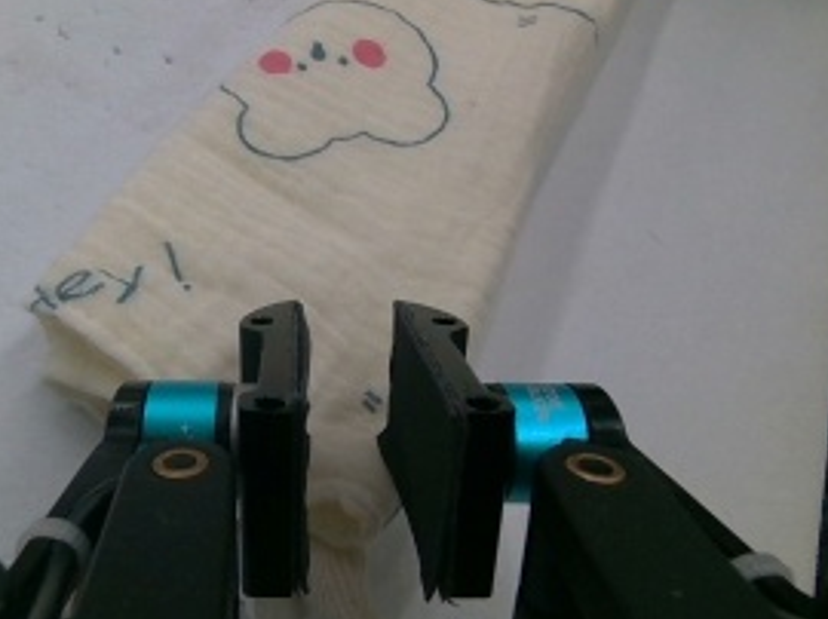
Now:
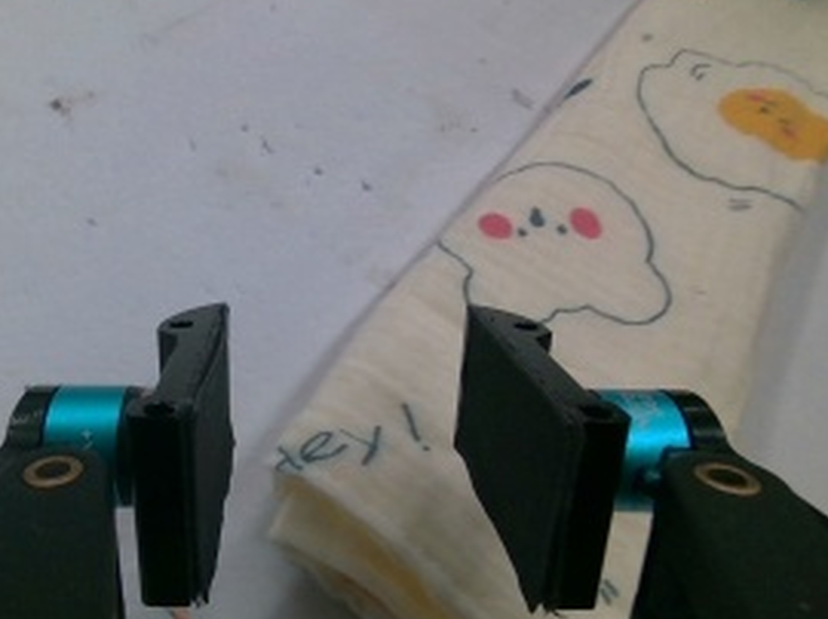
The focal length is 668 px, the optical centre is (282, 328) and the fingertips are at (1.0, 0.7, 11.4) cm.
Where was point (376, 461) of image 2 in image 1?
[132, 299]
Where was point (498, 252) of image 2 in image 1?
[276, 88]
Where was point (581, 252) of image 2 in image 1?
[361, 81]
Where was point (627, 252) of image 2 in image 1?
[409, 77]
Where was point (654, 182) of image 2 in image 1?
[444, 9]
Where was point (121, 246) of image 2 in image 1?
out of view
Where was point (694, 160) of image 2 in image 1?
out of view
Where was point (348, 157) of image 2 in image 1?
[149, 35]
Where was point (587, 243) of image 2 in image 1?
[368, 72]
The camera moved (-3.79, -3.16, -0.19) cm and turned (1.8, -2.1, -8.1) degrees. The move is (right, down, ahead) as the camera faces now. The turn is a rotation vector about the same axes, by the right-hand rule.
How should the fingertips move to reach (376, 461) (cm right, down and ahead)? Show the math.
Match in image 1: (132, 299)
Lens distortion: small
With the camera's turn undone = (132, 299) rotated by (-1.8, 2.1, 8.1) degrees = (162, 301)
Shift in x = 162 - 376 = -214 px
Pixels from centre = 162 - 282 = -120 px
Depth = (focal length * move right - pixels from centre * move ahead) / shift = (668 * (-3.79) - (-120) * (-0.19)) / (-214) = (-2531.72 - 22.8) / (-214) = -2554.52 / (-214) = 11.9 cm
Right of the camera = (x - centre x) * depth / focal length = (376 - 282) * 11.9 / 668 = 1.7 cm
Down from the camera = (y - centre y) * depth / focal length = (461 - 328) * 11.9 / 668 = 2.4 cm
Offset = (right, down, depth) - fingertips = (1.7, 2.4, 11.9) - (1.0, 0.7, 11.4) = (0.7, 1.7, 0.5) cm
Between the fingers? maybe
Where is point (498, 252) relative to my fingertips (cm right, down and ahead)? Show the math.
Match in image 1: (276, 88)
Lens distortion: small
With the camera's turn undone = (276, 88) rotated by (-1.8, 2.1, 8.1) degrees = (332, 114)
Shift in x = 332 - 498 = -166 px
Pixels from centre = 332 - 282 = 50 px
Depth = (focal length * move right - pixels from centre * move ahead) / shift = (668 * (-3.79) - 50 * (-0.19)) / (-166) = (-2531.72 - (-9.5)) / (-166) = -2522.22 / (-166) = 15.2 cm
Right of the camera = (x - centre x) * depth / focal length = (498 - 282) * 15.2 / 668 = 4.9 cm
Down from the camera = (y - centre y) * depth / focal length = (252 - 328) * 15.2 / 668 = -1.7 cm
Offset = (right, down, depth) - fingertips = (4.9, -1.7, 15.2) - (1.0, 0.7, 11.4) = (3.9, -2.4, 3.8) cm
Between the fingers? no
